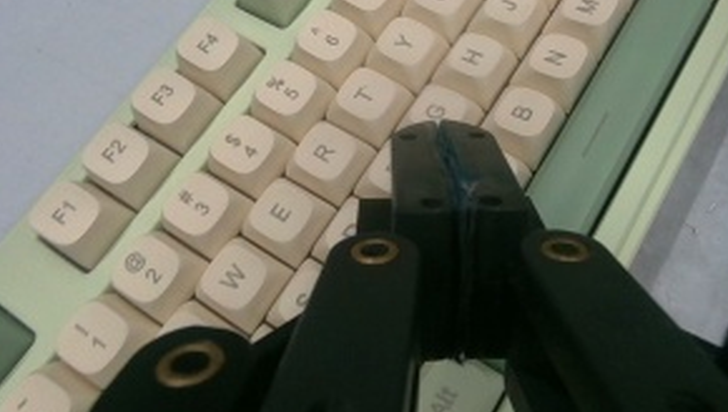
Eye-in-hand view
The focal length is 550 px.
In this photo, of the spot at (606,66) and the spot at (533,325), the more distant one is the spot at (606,66).
Seen from the camera, the spot at (33,265) lies at a depth of 15 centimetres.
The camera is separated from the spot at (187,227) by 13 centimetres.
Along the camera's viewing axis, the spot at (694,174) is 15 centimetres out.
From the spot at (317,182) to the spot at (533,325) it is 8 centimetres.
The depth of the spot at (317,182) is 14 centimetres.
From the viewpoint of this photo, the spot at (395,16) is 15 centimetres away.
